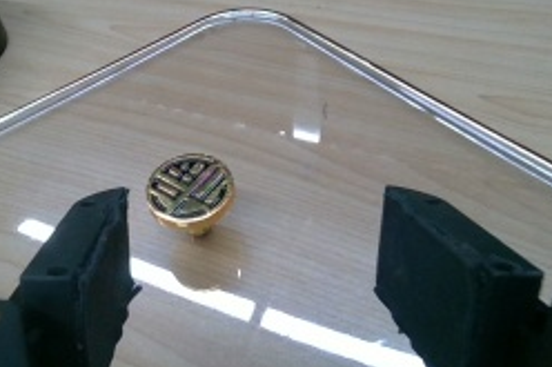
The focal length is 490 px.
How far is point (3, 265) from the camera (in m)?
0.201
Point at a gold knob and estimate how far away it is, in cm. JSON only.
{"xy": [188, 192], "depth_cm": 17.7}
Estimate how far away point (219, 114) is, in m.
0.246
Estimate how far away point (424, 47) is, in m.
0.261
